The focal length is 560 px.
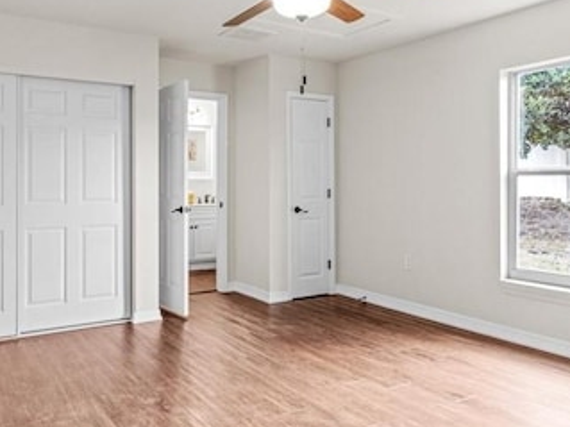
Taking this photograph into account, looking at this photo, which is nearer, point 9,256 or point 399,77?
point 9,256

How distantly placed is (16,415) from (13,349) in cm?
130

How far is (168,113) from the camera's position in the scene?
17.3 feet

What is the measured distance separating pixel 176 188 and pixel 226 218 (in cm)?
122

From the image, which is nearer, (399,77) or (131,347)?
(131,347)

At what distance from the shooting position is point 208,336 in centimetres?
442

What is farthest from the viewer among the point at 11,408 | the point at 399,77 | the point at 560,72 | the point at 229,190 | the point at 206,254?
the point at 206,254

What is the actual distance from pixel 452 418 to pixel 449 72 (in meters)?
2.98

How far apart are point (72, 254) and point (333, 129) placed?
2987 millimetres

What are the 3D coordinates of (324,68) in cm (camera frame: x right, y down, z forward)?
(42, -154, 601)

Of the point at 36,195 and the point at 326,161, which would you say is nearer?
the point at 36,195

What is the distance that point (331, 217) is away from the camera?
20.1 feet

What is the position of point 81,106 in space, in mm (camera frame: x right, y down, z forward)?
(-1684, -885, 4645)

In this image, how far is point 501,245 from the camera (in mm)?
4371

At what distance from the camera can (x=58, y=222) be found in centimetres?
456

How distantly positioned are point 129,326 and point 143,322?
5.4 inches

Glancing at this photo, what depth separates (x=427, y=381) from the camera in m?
3.41

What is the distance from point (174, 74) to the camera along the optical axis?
5.80 m

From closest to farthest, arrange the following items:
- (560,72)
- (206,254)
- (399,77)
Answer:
(560,72)
(399,77)
(206,254)

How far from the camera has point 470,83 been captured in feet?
15.0

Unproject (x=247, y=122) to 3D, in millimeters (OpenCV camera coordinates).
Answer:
(-403, -974, 6023)

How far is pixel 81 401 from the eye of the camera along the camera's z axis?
311cm

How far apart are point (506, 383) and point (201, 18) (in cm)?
335
